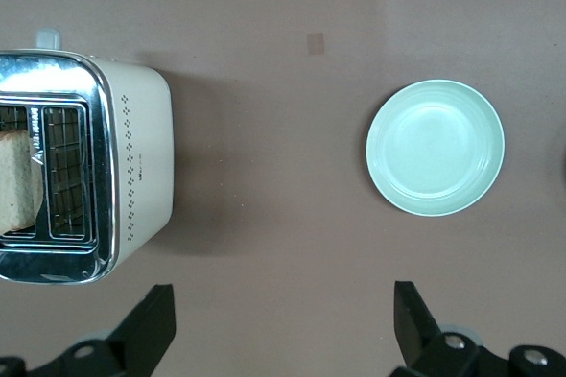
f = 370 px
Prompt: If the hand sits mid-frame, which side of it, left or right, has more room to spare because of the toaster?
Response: right

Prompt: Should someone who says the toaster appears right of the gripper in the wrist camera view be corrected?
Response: yes

